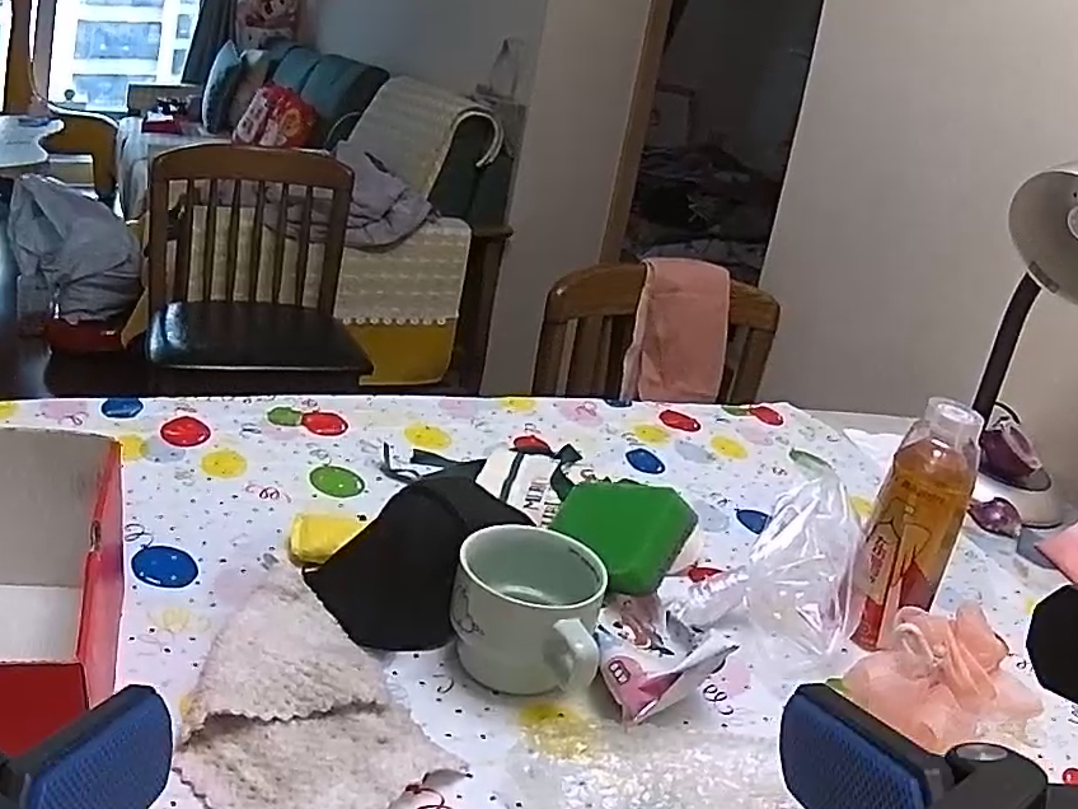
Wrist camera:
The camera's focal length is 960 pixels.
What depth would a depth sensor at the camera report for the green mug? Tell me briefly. It's about 513 millimetres away.
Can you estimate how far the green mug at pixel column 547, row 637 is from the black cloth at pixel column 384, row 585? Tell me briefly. It's about 103 millimetres.
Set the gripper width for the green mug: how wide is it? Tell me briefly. Close to 81 millimetres.
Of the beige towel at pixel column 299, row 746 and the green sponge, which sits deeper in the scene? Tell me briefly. Looks like the green sponge.
